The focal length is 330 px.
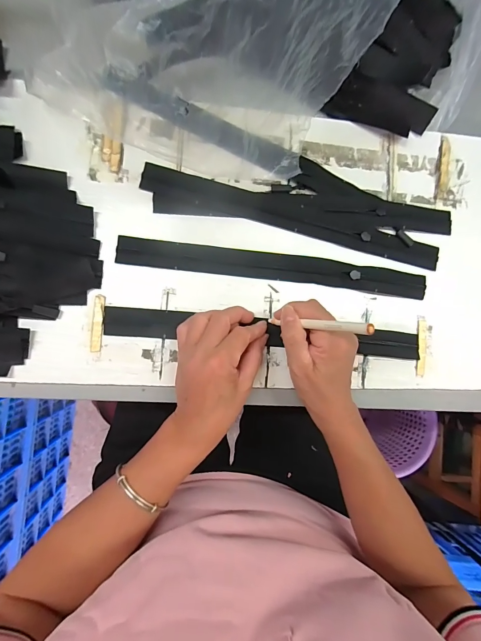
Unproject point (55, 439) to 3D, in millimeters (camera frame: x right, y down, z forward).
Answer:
(-502, 323, 899)

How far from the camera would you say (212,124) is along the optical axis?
0.28 m

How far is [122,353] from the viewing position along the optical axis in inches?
13.73

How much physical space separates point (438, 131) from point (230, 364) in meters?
0.40

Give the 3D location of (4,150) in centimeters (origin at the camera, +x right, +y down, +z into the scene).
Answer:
(-23.6, -17.0, 33.2)

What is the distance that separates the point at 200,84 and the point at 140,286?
0.808 ft

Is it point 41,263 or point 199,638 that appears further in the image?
point 41,263

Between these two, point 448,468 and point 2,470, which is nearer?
point 2,470

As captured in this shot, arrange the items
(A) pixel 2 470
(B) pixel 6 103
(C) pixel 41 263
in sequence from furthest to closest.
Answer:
1. (A) pixel 2 470
2. (B) pixel 6 103
3. (C) pixel 41 263

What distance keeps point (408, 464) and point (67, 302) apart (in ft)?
2.96

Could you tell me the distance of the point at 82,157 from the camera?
0.35 m

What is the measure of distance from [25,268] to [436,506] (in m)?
1.19

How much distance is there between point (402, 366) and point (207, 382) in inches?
9.29

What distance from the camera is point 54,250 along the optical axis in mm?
317

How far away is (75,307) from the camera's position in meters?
0.35

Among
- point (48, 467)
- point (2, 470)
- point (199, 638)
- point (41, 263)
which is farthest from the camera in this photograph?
point (48, 467)

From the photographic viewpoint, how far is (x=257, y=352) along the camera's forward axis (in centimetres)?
34.5

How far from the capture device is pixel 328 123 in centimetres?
39.1

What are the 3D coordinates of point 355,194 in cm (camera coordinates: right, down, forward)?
(13.5, -14.8, 38.8)

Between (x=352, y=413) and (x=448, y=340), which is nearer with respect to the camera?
(x=352, y=413)

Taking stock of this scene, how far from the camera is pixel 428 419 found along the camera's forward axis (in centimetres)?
88.6

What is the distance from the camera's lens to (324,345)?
30.6cm

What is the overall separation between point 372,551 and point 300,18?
0.47 metres
